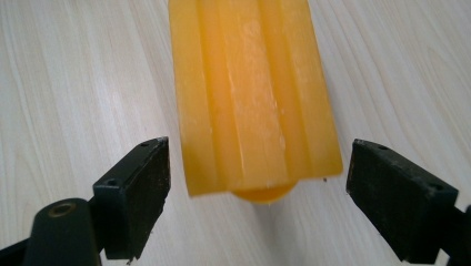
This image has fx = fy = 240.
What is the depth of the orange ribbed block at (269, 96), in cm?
10.9
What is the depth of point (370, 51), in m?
0.21
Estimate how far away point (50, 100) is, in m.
0.20
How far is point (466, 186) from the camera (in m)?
0.19
